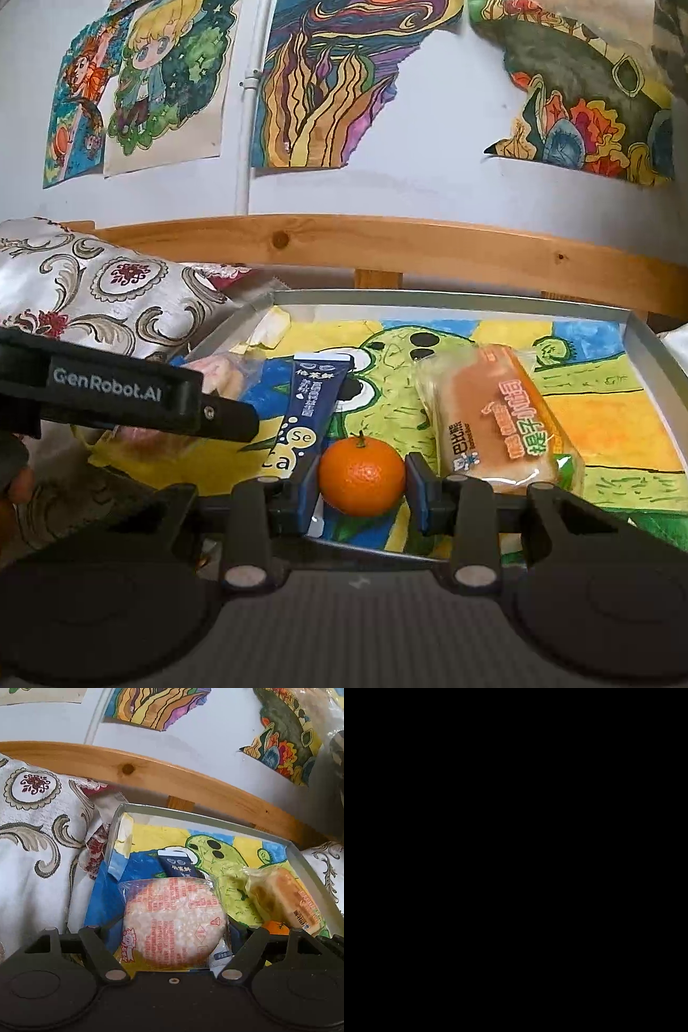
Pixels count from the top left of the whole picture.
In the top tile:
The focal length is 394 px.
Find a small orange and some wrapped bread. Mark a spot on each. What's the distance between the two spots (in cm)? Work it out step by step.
Small orange: at (361, 472), depth ≈ 12.7 cm
Wrapped bread: at (501, 418), depth ≈ 15.3 cm
Offset in the image plane ≈ 5.8 cm
Depth offset = 15.3 - 12.7 = 2.6 cm
Distance = √(offset in the image plane² + depth offset²) = √(5.8² + 2.6²) = 6.4 cm
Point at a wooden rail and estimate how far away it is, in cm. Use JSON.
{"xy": [410, 249], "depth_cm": 36.3}
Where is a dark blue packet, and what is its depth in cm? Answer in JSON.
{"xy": [315, 403], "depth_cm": 24.9}
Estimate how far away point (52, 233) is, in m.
0.307
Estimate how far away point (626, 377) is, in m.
0.253
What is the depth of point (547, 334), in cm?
30.7
